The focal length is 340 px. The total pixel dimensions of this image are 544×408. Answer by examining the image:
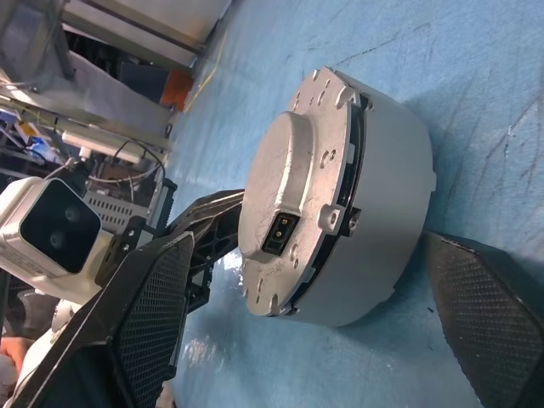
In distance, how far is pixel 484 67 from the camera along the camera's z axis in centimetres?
11.1

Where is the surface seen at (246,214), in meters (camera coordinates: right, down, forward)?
(-0.008, 0.004, 0.124)

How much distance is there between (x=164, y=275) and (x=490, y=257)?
74 mm

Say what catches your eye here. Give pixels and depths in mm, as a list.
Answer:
- housing (382, 169): 89 mm

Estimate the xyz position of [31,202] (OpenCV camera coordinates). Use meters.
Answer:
(-0.110, 0.000, 0.153)

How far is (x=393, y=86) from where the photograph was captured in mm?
149

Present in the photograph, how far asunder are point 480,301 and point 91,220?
18.0 cm

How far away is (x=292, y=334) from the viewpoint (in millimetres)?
162

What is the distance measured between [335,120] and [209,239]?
3.22 inches

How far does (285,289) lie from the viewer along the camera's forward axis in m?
0.10

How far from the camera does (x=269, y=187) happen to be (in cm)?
10.7

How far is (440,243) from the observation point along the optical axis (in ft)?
0.28

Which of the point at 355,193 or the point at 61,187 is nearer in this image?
the point at 355,193

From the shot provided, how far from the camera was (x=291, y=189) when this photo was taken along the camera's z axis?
0.10 metres

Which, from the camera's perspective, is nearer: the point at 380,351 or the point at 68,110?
the point at 380,351

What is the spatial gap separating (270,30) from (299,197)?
33.4cm

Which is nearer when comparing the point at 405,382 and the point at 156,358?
the point at 156,358

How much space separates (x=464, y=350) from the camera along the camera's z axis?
0.252 ft
